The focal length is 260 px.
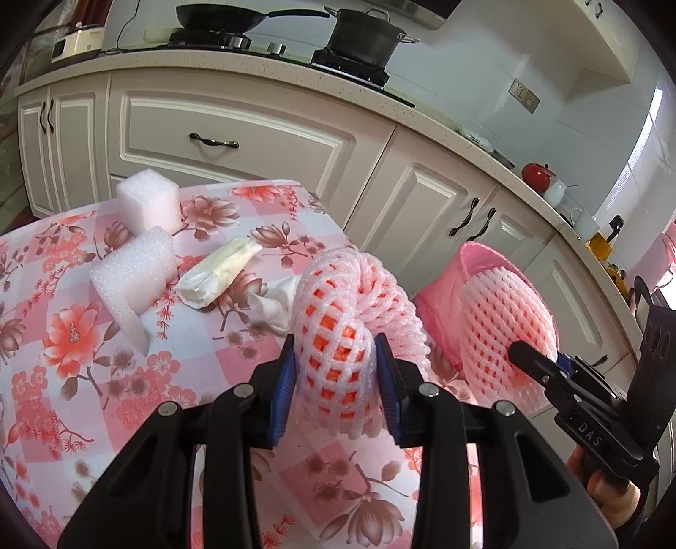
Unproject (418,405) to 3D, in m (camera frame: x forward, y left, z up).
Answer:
(0.072, -0.026, -0.040)

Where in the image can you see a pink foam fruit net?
(350, 312)

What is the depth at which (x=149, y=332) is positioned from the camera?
7.02 inches

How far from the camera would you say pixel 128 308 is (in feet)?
0.47

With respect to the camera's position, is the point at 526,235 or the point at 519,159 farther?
the point at 519,159

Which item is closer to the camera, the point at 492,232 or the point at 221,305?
the point at 221,305

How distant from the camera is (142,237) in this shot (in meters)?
0.18

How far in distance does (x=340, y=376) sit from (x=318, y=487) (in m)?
0.13

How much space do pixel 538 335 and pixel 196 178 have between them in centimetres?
70.2

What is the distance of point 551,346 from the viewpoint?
144mm

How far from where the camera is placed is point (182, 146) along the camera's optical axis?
1.593ft

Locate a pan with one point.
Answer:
(220,16)

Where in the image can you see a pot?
(363, 36)

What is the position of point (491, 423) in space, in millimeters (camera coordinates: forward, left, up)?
(61, -48, -45)

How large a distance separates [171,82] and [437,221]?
0.73 meters

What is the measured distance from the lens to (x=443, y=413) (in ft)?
0.21

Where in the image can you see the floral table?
[63,380]

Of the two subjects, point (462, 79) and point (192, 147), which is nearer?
point (192, 147)

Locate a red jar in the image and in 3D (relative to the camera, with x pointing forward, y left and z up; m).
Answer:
[535,175], at (0.762, -0.804, 0.414)

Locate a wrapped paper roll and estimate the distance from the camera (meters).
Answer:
[220, 270], 0.220 meters

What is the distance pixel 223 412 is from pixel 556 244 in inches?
34.80

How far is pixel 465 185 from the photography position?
538mm

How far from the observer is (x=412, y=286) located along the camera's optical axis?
78.8 centimetres
